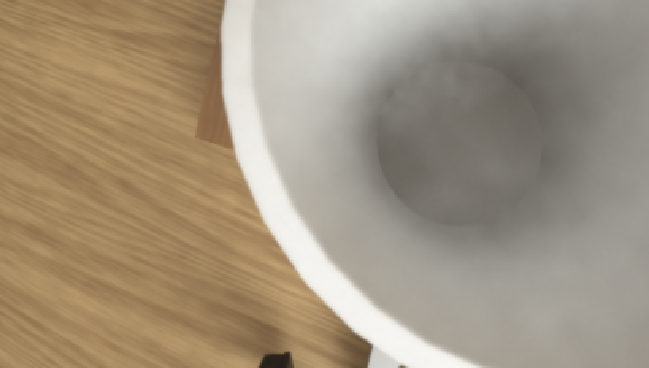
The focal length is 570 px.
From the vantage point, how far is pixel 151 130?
17.3 cm

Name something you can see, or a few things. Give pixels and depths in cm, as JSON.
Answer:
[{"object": "cup", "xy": [546, 111], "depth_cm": 15.0}]

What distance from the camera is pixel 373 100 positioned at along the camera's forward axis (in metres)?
0.143

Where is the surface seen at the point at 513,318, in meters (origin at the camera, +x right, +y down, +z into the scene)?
(0.026, 0.018, 0.073)

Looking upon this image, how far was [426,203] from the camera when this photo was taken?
0.160 meters

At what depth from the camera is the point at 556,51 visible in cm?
12.7

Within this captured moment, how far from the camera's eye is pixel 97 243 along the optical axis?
17.4 centimetres

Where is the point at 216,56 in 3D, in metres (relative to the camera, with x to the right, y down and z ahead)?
(-0.028, -0.033, 0.142)

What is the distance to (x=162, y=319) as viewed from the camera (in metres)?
0.171

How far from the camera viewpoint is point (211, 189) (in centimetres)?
17.1

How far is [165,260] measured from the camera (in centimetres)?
17.2
